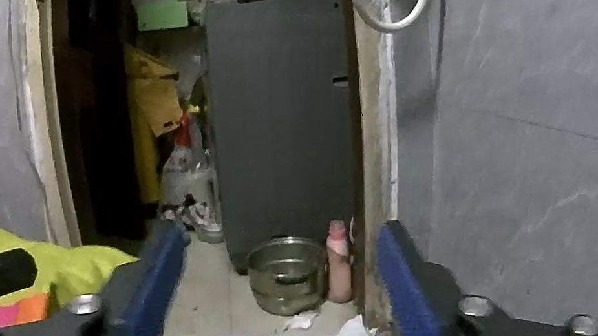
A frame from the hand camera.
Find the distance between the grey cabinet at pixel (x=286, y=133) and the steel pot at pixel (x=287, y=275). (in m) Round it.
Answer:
Roughly 0.41m in a straight line.
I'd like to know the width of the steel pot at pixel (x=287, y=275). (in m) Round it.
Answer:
The steel pot at pixel (x=287, y=275): about 0.21m.
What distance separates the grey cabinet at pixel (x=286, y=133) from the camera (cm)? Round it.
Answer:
It's 115cm away.
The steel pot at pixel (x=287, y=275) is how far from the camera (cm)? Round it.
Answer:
Somewhere near 98cm.
